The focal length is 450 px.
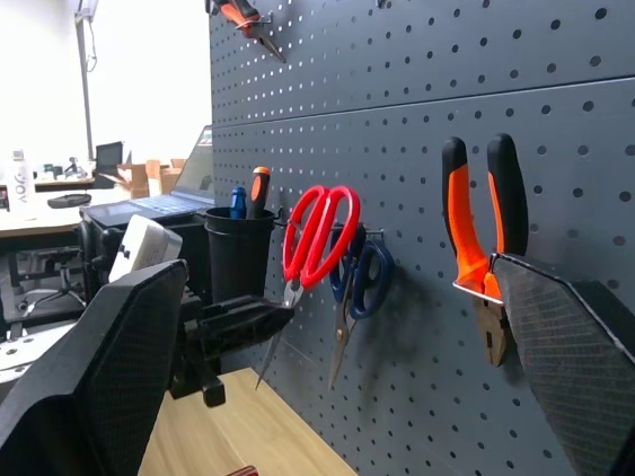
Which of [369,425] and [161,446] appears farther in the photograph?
[161,446]

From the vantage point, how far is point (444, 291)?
33.8 cm

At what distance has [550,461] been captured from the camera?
0.284 m

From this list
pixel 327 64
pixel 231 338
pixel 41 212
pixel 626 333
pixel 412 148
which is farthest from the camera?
pixel 41 212

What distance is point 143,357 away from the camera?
0.078m

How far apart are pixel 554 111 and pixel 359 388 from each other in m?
0.311

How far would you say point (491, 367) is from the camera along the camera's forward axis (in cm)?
31.1

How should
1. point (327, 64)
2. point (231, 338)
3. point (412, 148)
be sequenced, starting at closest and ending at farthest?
1. point (231, 338)
2. point (412, 148)
3. point (327, 64)

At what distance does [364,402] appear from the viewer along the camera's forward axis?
0.444 metres

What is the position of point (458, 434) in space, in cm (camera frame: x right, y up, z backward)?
(10.7, -15.1, -34.3)

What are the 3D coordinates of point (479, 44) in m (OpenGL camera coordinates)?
(0.106, 0.127, -0.293)

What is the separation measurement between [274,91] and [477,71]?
0.958ft

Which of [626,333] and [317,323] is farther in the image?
[317,323]

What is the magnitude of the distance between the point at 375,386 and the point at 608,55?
31.9 centimetres

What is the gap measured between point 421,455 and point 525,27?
333mm

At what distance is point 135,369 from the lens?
75mm

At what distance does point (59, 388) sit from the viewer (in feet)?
0.195

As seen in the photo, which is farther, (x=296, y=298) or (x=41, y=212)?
(x=41, y=212)

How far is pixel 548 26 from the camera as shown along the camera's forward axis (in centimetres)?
25.6

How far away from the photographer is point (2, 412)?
5.7 centimetres

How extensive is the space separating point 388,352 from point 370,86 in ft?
0.773

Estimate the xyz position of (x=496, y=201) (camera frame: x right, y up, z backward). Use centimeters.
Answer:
(9.6, 2.0, -24.1)

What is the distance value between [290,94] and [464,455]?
392 mm
